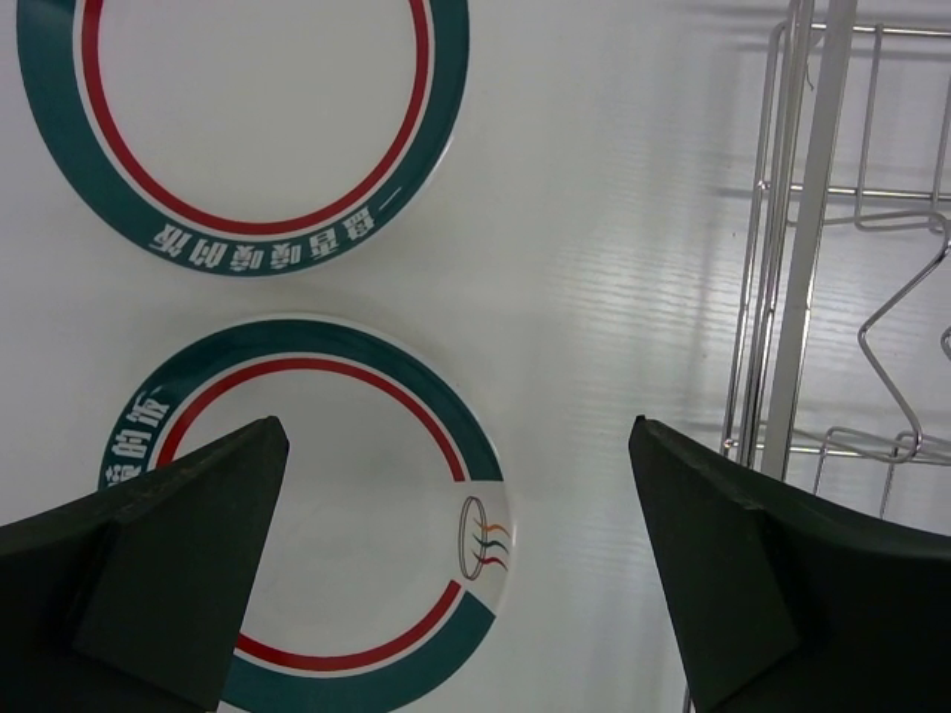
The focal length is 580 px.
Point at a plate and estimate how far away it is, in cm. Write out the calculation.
Pixel: (245, 137)
Edges: (43, 138), (449, 138)
Size in the image = 449 - 43 = 406 px
Actual size: about 18.8 cm
Depth = focal length * actual size / size in the image = 580 * 18.8 / 406 = 26.9 cm
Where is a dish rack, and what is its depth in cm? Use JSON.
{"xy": [910, 446], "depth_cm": 26.6}
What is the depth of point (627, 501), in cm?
27.9
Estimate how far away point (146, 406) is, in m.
0.28
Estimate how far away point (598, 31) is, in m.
0.26
